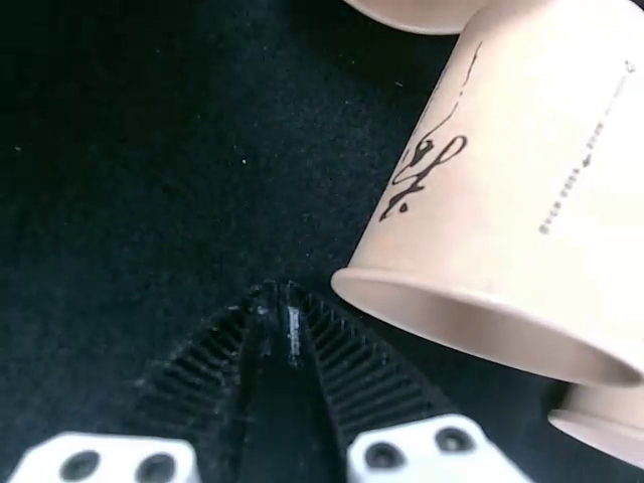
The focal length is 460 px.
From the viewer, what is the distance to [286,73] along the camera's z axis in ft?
0.447

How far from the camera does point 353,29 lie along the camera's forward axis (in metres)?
0.142

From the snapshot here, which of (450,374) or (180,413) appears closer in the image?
(180,413)

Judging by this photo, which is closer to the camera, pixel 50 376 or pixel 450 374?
pixel 50 376

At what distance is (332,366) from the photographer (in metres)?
0.100

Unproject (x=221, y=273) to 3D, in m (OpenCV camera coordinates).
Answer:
(-0.026, 0.011, 0.126)

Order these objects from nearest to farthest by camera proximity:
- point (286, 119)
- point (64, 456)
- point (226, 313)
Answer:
point (64, 456) → point (226, 313) → point (286, 119)

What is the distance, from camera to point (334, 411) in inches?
3.45

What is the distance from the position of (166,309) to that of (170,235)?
0.064ft

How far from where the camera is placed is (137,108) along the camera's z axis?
124mm

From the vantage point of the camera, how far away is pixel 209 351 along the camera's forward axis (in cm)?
10.0

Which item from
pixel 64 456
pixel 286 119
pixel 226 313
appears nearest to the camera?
pixel 64 456

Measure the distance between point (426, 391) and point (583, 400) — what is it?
9.7 cm

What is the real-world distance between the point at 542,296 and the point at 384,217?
0.124ft

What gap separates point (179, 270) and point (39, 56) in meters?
0.064

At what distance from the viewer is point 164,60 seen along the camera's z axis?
0.412ft

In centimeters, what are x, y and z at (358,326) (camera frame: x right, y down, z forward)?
(1.0, 2.2, 11.1)

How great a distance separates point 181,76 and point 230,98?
0.56 inches

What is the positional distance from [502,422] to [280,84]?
13.2 cm

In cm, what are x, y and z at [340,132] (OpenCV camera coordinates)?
(0.8, -3.2, 14.1)

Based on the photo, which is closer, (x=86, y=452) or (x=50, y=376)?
(x=86, y=452)

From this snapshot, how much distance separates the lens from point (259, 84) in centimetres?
13.4

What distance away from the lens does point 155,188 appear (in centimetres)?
12.3
